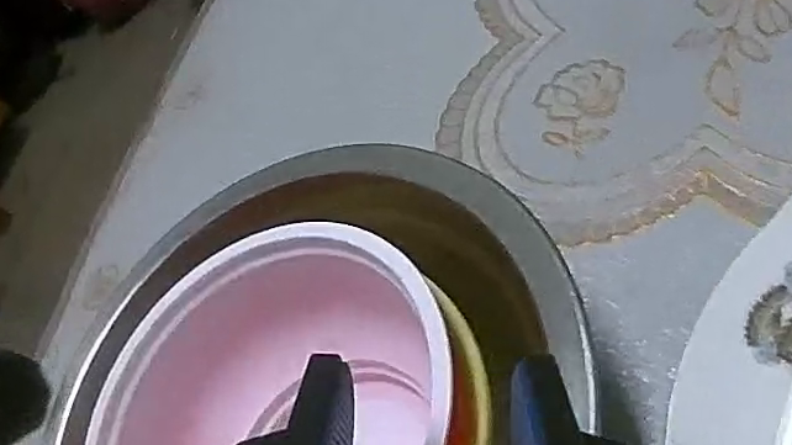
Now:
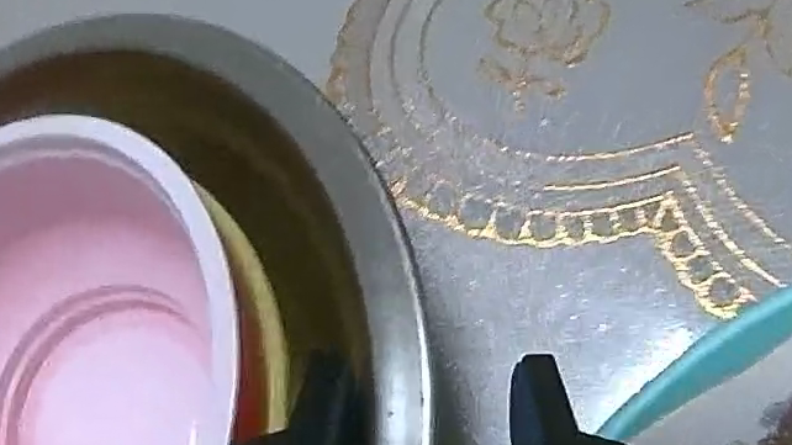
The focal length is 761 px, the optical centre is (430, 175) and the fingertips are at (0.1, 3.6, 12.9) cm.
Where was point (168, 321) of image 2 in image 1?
[378, 385]
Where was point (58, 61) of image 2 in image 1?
[248, 203]
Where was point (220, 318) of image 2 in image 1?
[437, 348]
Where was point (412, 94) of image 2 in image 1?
[503, 176]
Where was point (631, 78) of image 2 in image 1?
[652, 107]
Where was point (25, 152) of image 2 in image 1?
[245, 263]
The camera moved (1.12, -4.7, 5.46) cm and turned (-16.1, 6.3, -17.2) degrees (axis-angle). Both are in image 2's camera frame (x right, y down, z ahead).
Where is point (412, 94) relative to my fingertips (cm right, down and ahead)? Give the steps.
In image 1: (503, 176)
Lens distortion: small
With the camera's turn undone = (503, 176) rotated by (16.1, -6.3, 17.2) degrees = (450, -30)
Parallax in y = -30 - 94 = -124 px
Pixels from centre = -30 - 175 = -205 px
Depth = (focal length * move down - pixels from centre * move ahead) / parallax = (761 * (-4.7) - (-205) * 5.46) / (-124) = (-3576.7 - (-1119.3)) / (-124) = -2457.4 / (-124) = 19.8 cm
Right of the camera = (x - centre x) * depth / focal length = (412 - 430) * 19.8 / 761 = -0.5 cm
Down from the camera = (y - centre y) * depth / focal length = (94 - 175) * 19.8 / 761 = -2.1 cm
Offset = (right, down, depth) - fingertips = (-0.5, -2.1, 19.8) - (0.1, 3.6, 12.9) = (-0.6, -5.7, 6.9) cm
Between the fingers? no
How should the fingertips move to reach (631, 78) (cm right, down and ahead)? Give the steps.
In image 1: (652, 107)
Lens distortion: small
With the camera's turn undone = (652, 107) rotated by (16.1, -6.3, 17.2) degrees = (617, -51)
Parallax in y = -51 - 78 = -129 px
Pixels from centre = -51 - 175 = -226 px
Depth = (focal length * move down - pixels from centre * move ahead) / parallax = (761 * (-4.7) - (-226) * 5.46) / (-129) = (-3576.7 - (-1233.96)) / (-129) = -2342.74 / (-129) = 18.2 cm
Right of the camera: about 5.0 cm
Down from the camera: about -2.4 cm
Offset = (right, down, depth) - fingertips = (5.0, -2.4, 18.2) - (0.1, 3.6, 12.9) = (4.9, -6.0, 5.3) cm
Between the fingers? no
